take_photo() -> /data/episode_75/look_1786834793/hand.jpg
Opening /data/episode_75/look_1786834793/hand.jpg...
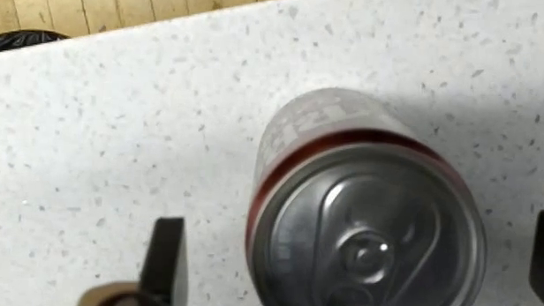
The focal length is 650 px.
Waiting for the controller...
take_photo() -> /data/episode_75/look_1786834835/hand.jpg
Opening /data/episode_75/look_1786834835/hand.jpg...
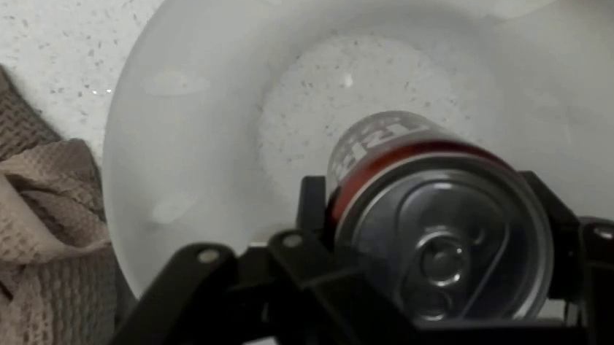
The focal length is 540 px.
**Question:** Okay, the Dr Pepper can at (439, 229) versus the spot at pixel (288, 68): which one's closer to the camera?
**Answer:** the Dr Pepper can at (439, 229)

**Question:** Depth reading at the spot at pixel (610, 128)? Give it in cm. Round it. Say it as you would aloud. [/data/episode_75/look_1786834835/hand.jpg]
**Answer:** twenty-one centimetres

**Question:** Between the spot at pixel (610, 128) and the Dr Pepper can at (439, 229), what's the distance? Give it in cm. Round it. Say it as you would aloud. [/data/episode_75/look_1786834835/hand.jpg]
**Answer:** eleven centimetres

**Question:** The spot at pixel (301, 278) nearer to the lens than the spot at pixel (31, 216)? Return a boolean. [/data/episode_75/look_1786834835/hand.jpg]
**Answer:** true

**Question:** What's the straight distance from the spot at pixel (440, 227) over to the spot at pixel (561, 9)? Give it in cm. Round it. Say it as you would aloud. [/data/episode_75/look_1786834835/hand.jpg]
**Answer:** eleven centimetres

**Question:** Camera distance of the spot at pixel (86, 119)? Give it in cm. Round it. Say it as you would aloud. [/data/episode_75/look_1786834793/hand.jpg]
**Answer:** twenty-five centimetres

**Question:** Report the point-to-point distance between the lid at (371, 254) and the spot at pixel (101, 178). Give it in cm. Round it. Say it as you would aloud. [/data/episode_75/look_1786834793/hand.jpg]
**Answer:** thirteen centimetres

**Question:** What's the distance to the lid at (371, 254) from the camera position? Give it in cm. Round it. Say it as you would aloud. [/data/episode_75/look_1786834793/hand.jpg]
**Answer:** sixteen centimetres

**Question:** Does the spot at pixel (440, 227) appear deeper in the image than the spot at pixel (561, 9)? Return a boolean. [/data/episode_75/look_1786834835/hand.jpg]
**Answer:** false

